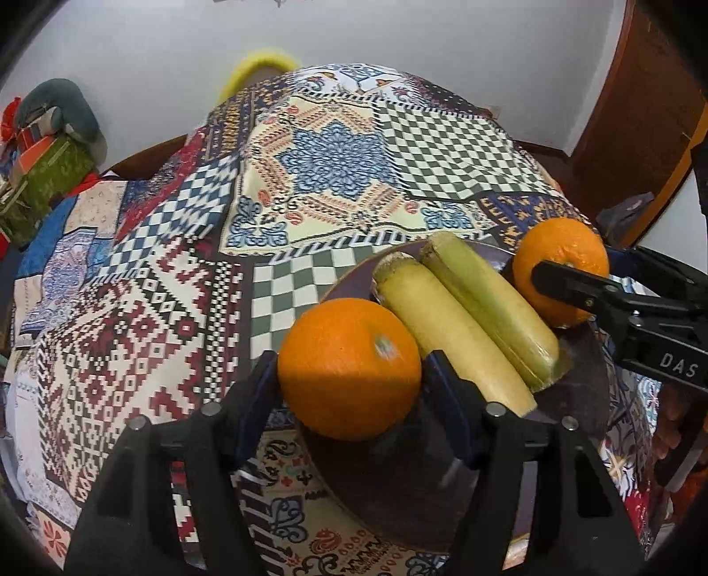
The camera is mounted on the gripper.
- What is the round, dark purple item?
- a plate
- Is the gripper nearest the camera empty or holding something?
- holding something
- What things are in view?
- two oranges, two pale green-yellow stalk pieces, a plate, patterned cloth, two grippers, a door
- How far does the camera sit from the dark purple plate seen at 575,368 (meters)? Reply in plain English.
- Its depth is about 0.129 metres.
